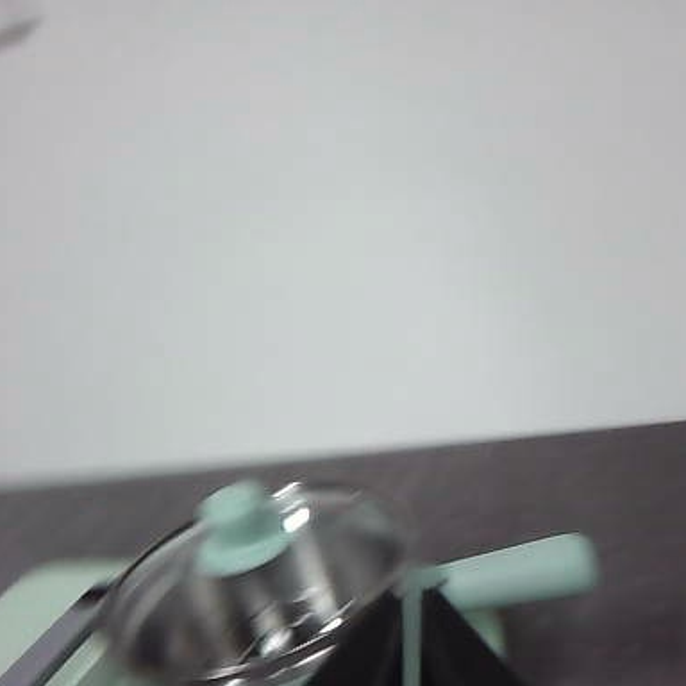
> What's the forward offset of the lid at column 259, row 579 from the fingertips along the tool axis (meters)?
0.231 m
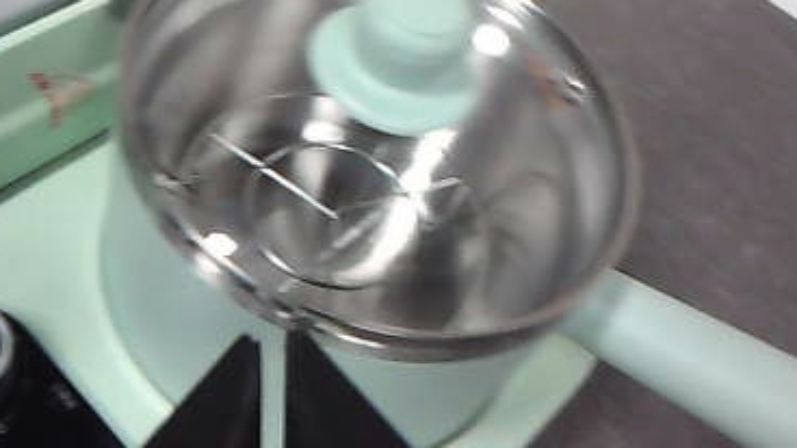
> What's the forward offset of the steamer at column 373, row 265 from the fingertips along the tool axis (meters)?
0.192 m
